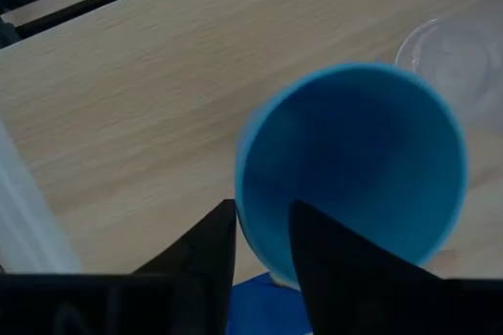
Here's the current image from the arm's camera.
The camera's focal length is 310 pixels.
> What advance is still needed to bring the fingertips level with the blue cloth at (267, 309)?
20.0cm
> In the end effector frame, what up/down move lines me up with the blue cloth?
24.0cm down
> Is the blue cloth to the gripper's left or to its right?
right
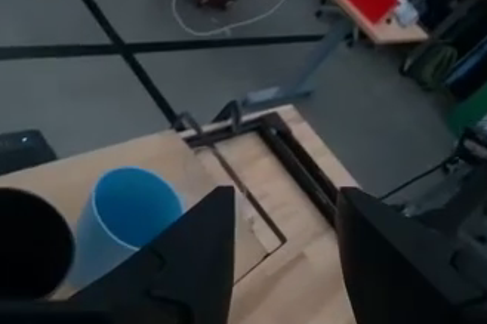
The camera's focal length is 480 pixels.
> What advance is still needed to bring the fingertips level with the light blue cup at (135, 206)?
27.0cm
> In the end effector frame, what up/down move lines me up with the black cup at (24, 259)?
13.4cm down
> Is the light blue cup at (135, 206) to the gripper's left or to its right?
left
